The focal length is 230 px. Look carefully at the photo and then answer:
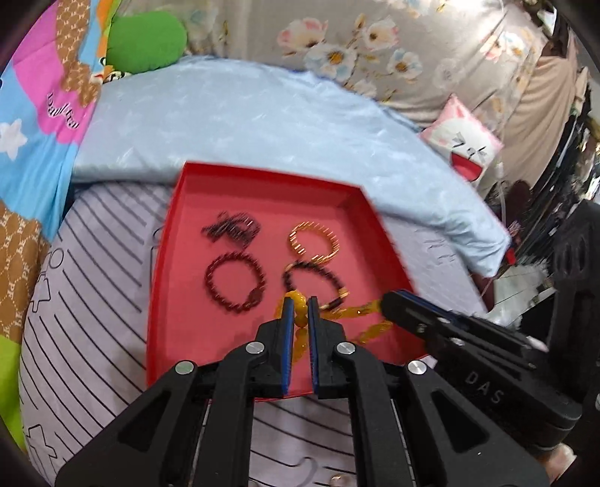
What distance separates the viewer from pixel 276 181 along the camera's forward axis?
0.914ft

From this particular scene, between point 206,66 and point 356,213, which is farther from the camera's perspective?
point 206,66

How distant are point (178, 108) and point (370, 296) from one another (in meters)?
0.443

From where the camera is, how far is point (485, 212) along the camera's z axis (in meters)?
0.632

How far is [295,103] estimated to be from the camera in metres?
0.534

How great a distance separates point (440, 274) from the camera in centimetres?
33.0

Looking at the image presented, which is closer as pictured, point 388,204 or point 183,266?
point 183,266

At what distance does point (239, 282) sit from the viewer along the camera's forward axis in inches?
8.41

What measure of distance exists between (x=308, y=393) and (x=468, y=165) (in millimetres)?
1096

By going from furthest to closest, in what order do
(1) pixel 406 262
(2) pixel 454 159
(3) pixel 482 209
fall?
(2) pixel 454 159
(3) pixel 482 209
(1) pixel 406 262

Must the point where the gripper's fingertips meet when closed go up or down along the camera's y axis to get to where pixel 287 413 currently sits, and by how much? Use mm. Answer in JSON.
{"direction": "down", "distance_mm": 102}

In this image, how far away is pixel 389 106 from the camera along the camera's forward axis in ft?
3.011

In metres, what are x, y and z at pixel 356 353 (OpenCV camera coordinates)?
(0.020, 0.038, 0.072)

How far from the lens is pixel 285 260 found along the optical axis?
0.248 m

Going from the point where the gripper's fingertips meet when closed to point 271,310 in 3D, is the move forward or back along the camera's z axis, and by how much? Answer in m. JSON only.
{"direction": "forward", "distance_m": 0.076}

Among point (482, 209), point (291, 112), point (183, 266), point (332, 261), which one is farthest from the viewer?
point (482, 209)

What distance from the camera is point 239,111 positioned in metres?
0.385

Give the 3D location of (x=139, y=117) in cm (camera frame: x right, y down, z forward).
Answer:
(-26.8, -21.0, 27.3)

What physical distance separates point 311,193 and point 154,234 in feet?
0.668

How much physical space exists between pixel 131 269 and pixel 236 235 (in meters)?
0.119

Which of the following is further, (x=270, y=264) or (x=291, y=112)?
(x=291, y=112)

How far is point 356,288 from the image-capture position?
0.255 m

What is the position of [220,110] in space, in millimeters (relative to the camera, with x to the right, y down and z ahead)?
(-151, -253, 367)

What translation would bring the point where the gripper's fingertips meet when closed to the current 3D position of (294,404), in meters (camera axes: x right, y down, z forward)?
(-0.004, 0.097, 0.025)

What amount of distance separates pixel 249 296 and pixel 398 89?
3.687ft

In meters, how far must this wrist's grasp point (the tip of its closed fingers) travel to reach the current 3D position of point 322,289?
0.112

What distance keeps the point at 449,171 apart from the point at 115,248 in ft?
3.326
